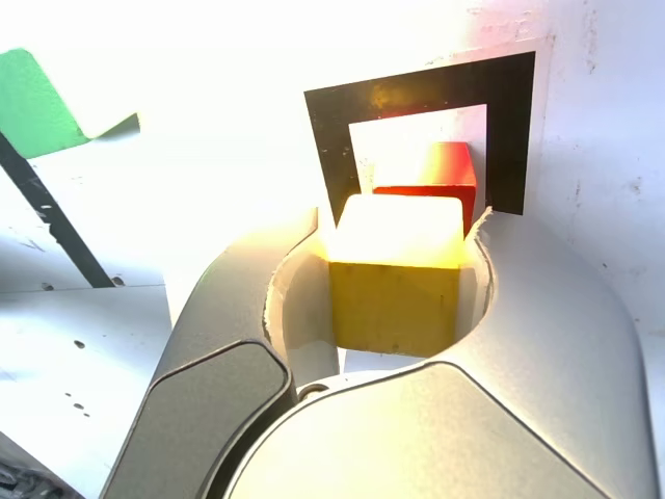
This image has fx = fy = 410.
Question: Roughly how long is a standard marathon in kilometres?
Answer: About 42 kilometres

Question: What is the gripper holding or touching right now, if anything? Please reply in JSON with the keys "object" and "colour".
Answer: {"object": "block", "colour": "yellow"}

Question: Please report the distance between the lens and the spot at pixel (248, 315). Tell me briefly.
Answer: It's about 8.0 cm away.

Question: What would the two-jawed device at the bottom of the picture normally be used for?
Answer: Grasping and moving objects

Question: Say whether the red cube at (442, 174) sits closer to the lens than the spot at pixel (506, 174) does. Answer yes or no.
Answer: yes

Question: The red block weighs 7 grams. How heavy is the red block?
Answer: 7 grams

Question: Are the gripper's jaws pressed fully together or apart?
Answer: The jaws are apart, with a gap between them.

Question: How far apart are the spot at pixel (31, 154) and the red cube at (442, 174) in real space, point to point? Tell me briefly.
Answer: About 17.9 cm apart.

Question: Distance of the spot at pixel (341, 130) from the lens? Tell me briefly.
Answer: Looks like 19.3 cm.

